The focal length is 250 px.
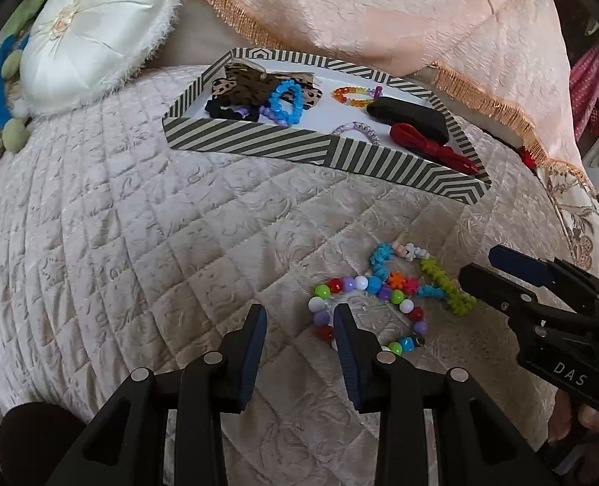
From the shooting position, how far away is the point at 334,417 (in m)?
0.112

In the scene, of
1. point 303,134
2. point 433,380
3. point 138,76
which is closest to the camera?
point 433,380

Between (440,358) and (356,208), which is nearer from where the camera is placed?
(440,358)

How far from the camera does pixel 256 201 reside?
18.4 centimetres

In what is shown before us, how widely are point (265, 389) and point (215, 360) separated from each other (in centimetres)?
5.9

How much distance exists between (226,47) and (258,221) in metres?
0.417

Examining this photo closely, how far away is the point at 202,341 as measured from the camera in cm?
12.4

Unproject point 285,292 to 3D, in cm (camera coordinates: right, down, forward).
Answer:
(-0.9, 3.0, 14.9)

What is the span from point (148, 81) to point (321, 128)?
1.029ft

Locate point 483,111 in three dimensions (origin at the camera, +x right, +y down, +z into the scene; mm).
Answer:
(370, -268, 345)

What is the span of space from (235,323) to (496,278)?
0.155 m

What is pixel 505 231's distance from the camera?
0.740 feet

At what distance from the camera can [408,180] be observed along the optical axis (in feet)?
0.705

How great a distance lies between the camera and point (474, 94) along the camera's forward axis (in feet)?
1.051

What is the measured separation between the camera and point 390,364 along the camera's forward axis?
7.1 centimetres

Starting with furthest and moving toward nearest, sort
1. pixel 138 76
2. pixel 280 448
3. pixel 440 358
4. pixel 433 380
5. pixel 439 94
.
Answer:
pixel 439 94 > pixel 138 76 > pixel 440 358 > pixel 280 448 > pixel 433 380

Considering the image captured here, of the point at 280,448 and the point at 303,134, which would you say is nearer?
the point at 280,448

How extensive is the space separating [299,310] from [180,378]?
0.280ft

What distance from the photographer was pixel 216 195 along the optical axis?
0.181 m

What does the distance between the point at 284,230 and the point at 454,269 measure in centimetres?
14.5

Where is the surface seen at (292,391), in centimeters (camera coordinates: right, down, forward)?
(-0.4, 8.1, 11.8)

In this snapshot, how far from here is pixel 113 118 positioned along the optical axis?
22.6cm

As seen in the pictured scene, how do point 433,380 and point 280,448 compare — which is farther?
point 280,448
